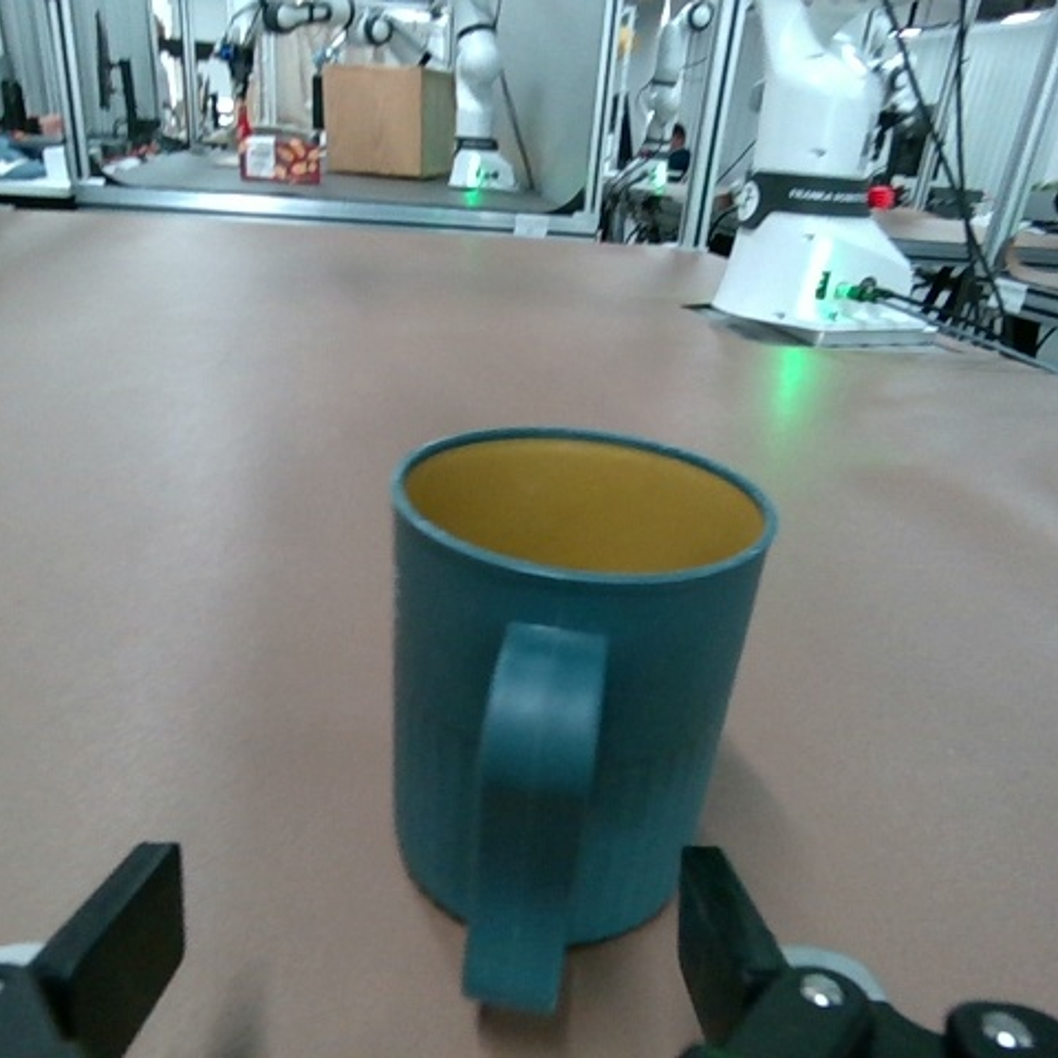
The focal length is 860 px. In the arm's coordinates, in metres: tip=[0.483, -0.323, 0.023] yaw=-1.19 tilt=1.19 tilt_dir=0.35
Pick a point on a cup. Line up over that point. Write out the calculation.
Cup: at (574, 664)
Going straight down, the gripper lands at: (430, 968)
Offset right in the picture ~ 0.023 m
Offset up in the picture ~ -0.001 m
Picture right, in the arm's axes = (cos(yaw), sin(yaw)) = (cos(-1.19), sin(-1.19)) = (0.372, -0.928)
Picture up, in the arm's axes = (-sin(yaw), cos(yaw)) = (0.928, 0.372)
Move = offset right * picture right + offset up * picture up = 0.023 * (0.372, -0.928) + (-0.001) * (0.928, 0.372) = (0.008, -0.022) m
Goal = tip + move = (0.483, -0.323) + (0.008, -0.022) = (0.491, -0.345) m
Length of the move = sqrt(0.008**2 + (-0.022)**2) = 0.023 m
Lined up to begin with (within 0.02 m)? 0.023 >= 0.02, so no
